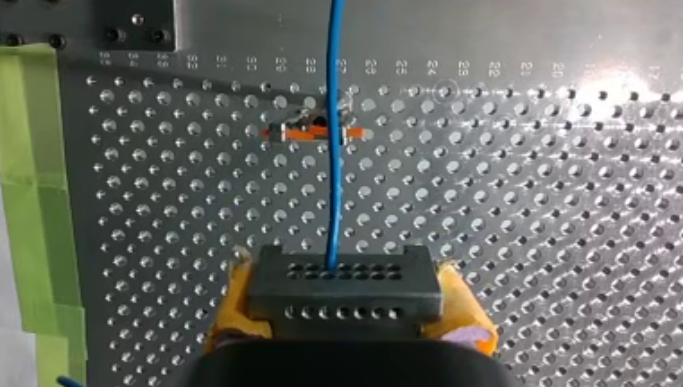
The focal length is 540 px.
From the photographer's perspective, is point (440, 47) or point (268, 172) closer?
point (440, 47)

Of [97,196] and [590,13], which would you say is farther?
[97,196]

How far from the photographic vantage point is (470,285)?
15.32 inches

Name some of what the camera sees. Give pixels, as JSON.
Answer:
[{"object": "connector", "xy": [345, 283]}]

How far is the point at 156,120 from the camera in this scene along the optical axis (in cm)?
37.5

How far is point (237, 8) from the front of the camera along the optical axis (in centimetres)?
35.5

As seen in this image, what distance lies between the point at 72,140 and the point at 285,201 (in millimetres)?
156

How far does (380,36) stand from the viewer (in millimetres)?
354

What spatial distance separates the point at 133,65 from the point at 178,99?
36 millimetres

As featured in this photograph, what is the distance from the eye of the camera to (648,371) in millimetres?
397

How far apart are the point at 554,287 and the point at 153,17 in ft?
1.086

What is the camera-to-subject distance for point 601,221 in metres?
0.373

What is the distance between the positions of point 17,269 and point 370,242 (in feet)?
0.879

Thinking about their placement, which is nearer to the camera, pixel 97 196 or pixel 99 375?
pixel 97 196

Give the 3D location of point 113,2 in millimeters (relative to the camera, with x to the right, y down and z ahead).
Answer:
(-148, -124, 356)

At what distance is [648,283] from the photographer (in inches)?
15.06

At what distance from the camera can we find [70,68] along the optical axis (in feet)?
1.214

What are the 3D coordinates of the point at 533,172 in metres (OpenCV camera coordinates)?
(0.130, -0.014, 0.368)
